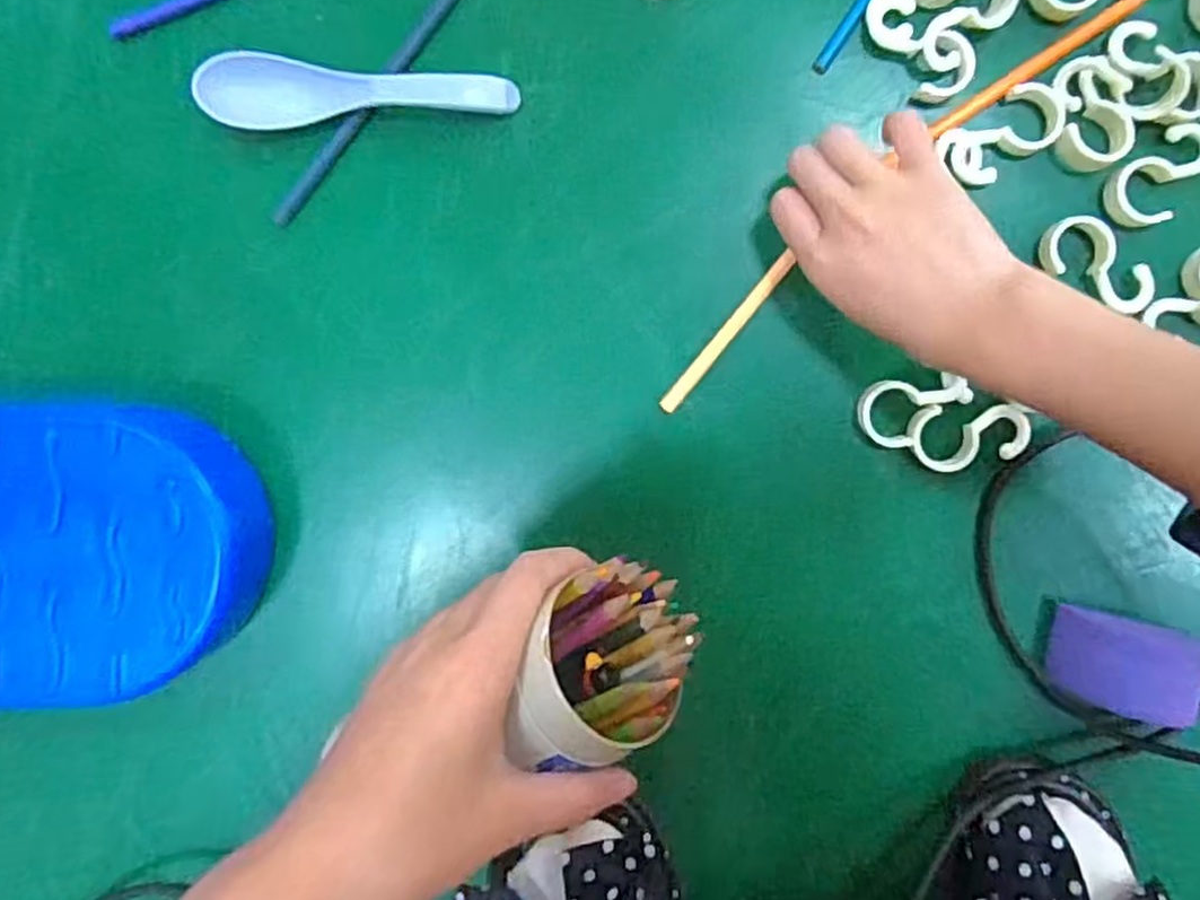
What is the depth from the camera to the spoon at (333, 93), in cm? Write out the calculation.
Opposite edges: (190, 91), (519, 91)
Real size parallel to the image plane ≈ 15.8 cm
Size in the image = 519 − 190 = 329 px
Focal length ≈ 790 px
Depth = focal length × real size / size in the image = 790 × 15.8 / 329 = 37.9 cm
